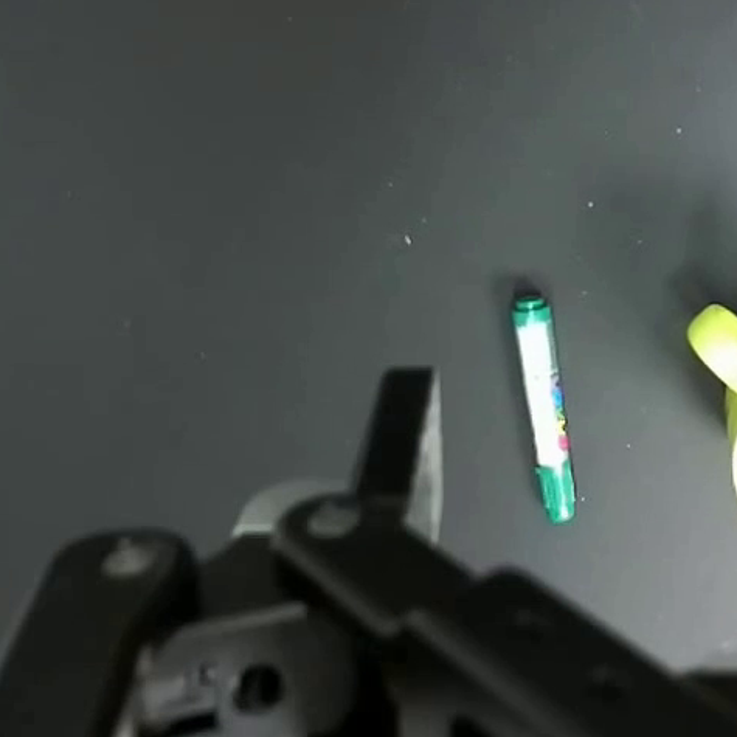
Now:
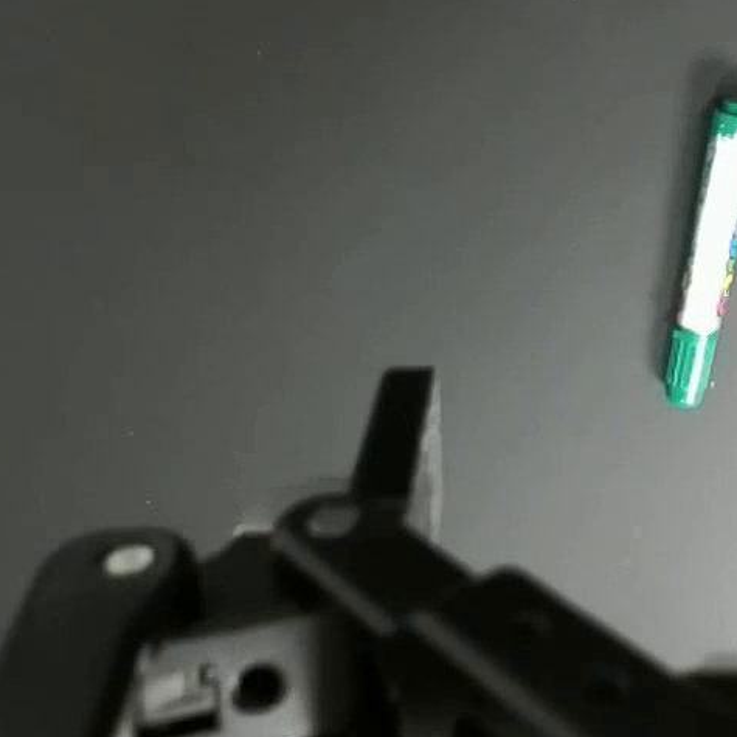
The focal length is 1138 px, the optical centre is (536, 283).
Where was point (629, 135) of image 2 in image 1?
[465, 340]
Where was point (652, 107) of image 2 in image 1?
[475, 317]
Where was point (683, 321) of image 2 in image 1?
[540, 461]
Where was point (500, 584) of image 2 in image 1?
on the gripper
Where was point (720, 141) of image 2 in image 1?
[520, 330]
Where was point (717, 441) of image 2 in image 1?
[602, 540]
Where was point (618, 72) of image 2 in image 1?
[444, 299]
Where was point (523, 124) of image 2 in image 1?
[392, 352]
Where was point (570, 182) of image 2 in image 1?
[436, 383]
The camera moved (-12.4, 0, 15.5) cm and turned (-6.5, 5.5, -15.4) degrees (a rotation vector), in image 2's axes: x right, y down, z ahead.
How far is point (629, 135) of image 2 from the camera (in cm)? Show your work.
Match in image 1: (465, 340)
Lens distortion: small
With the camera's turn undone = (465, 340) rotated by (6.5, -5.5, 15.4) degrees = (360, 176)
Disparity in x = 360 - 629 = -269 px
Pixels from centre = 360 - 536 = -176 px
Depth = (focal length * move right - pixels from centre * move ahead) / disparity = (1138 * (-12.4) - (-176) * 15.5) / (-269) = (-14111.2 - (-2728)) / (-269) = -11383.2 / (-269) = 42.3 cm
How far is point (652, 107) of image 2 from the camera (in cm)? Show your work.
Match in image 1: (475, 317)
Lens distortion: small
With the camera's turn undone = (475, 317) rotated by (6.5, -5.5, 15.4) degrees = (376, 156)
Disparity in x = 376 - 652 = -276 px
Pixels from centre = 376 - 536 = -160 px
Depth = (focal length * move right - pixels from centre * move ahead) / disparity = (1138 * (-12.4) - (-160) * 15.5) / (-276) = (-14111.2 - (-2480)) / (-276) = -11631.2 / (-276) = 42.1 cm
